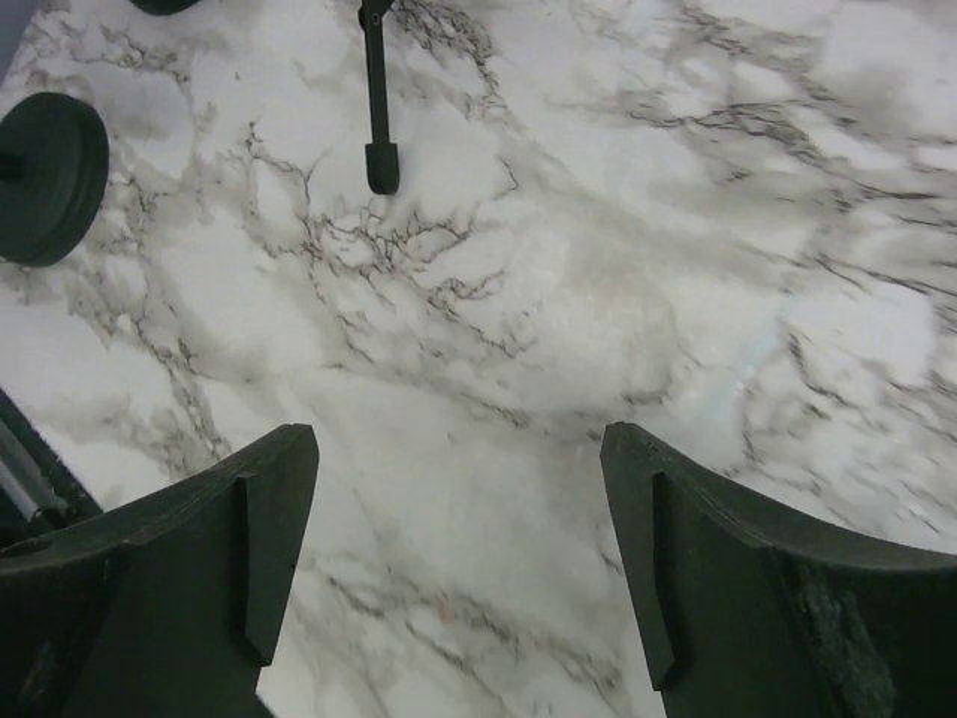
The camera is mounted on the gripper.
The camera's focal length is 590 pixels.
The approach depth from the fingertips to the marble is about 3.8 in.
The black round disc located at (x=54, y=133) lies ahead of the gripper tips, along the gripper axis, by 9.9 in.
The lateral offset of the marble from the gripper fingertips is 3.0 in right.
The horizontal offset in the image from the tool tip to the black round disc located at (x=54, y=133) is 9.8 in left.
